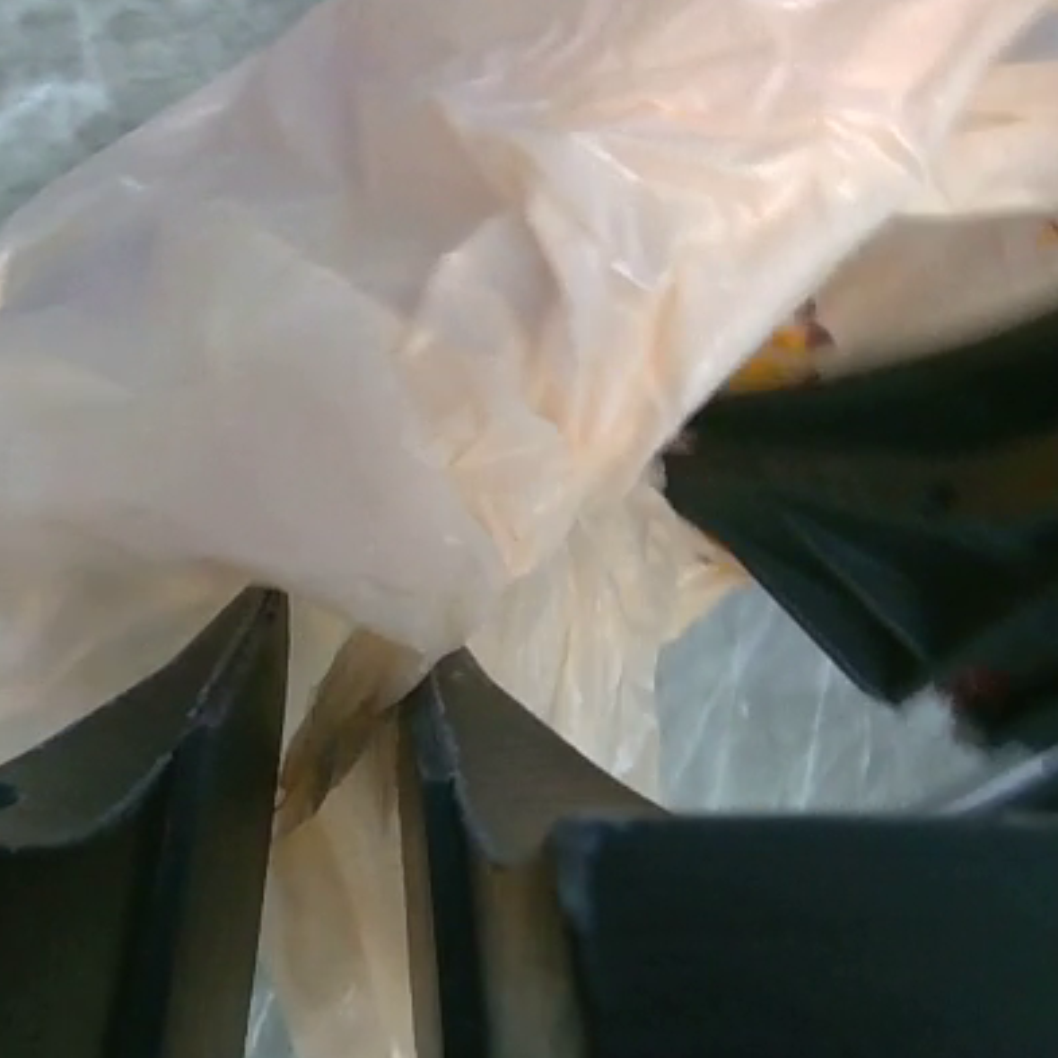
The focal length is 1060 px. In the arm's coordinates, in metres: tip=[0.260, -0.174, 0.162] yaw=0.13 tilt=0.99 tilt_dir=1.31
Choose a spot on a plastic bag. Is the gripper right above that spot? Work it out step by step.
Plastic bag: pixel (483, 214)
Spot straight below the gripper: (339, 608)
Gap right in the image: about 0.014 m
Gap up in the image: about 0.055 m
Image right, in the arm's axes = (cos(yaw), sin(yaw)) = (cos(0.13), sin(0.13)) = (0.992, 0.130)
Image up, in the arm's axes = (-sin(yaw), cos(yaw)) = (-0.130, 0.992)
Move = gap right * image right + gap up * image up = 0.014 * (0.992, 0.130) + 0.055 * (-0.130, 0.992) = (0.007, 0.056) m
New position = tip + move = (0.260, -0.174) + (0.007, 0.056) = (0.267, -0.118) m
Distance to move = sqrt(0.007^2 + 0.056^2) = 0.056 m
Lined up (within 0.02 m)? 0.056 >= 0.02, so no
